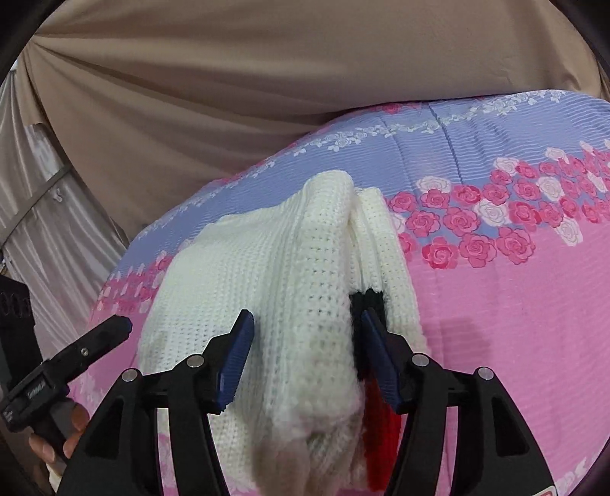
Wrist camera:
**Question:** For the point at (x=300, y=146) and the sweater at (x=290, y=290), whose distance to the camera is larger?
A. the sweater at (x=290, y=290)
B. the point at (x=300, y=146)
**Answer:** B.

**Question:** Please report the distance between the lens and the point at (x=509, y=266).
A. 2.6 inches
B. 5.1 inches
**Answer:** B.

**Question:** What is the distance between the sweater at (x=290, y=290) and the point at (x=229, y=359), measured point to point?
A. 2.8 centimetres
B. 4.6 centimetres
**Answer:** B.

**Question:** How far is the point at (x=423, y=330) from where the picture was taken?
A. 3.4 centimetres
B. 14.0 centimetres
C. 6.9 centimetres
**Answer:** B.

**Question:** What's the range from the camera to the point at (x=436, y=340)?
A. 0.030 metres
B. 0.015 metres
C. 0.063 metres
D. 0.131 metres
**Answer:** D.

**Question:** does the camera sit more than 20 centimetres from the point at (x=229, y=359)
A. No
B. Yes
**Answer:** A.

